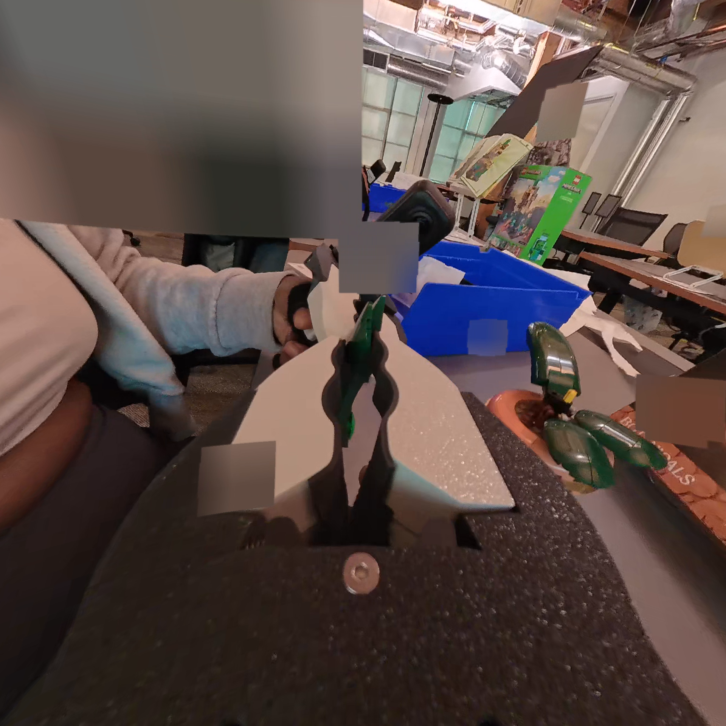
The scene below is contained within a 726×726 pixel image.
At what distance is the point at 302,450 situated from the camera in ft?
0.24

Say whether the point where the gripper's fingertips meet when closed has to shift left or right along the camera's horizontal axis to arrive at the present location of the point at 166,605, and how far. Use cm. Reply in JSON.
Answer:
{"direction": "left", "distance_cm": 2.8}

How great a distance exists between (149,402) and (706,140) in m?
6.43

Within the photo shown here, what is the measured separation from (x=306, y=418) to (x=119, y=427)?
27.9 cm

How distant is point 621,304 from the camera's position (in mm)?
3199

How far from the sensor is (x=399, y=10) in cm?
464.6

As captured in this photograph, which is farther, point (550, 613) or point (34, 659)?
point (34, 659)

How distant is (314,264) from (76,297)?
0.20 m

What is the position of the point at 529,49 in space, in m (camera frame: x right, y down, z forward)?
(2.371, -4.475, 4.345)

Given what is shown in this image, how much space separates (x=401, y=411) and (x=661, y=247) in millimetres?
5905

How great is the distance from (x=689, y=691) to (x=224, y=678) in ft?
0.84

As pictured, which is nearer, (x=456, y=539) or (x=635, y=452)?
(x=456, y=539)

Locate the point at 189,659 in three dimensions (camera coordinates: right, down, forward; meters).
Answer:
(-0.023, 0.040, 0.041)

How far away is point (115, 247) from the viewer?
0.31 metres

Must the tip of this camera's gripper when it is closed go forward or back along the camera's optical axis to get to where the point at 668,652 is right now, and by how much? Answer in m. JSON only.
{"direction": "forward", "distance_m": 0.028}

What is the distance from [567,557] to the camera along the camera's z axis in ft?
0.18

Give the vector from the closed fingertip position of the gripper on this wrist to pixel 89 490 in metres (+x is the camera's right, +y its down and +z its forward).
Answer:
(-0.195, 0.102, 0.076)

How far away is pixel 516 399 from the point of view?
0.723 feet

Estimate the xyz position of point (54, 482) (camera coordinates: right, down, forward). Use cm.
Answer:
(-20.8, 8.1, 20.6)

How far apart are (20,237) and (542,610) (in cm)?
32.3

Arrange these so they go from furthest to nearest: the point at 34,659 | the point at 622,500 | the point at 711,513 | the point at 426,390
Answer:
the point at 622,500
the point at 711,513
the point at 34,659
the point at 426,390

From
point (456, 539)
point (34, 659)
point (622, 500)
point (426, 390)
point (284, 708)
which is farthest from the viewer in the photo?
point (622, 500)

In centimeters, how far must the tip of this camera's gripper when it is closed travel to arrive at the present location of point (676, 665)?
24.7

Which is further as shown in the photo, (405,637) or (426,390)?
(426,390)

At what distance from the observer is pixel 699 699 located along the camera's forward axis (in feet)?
0.51

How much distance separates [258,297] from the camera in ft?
0.94

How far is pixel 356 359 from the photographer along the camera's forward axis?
0.13m
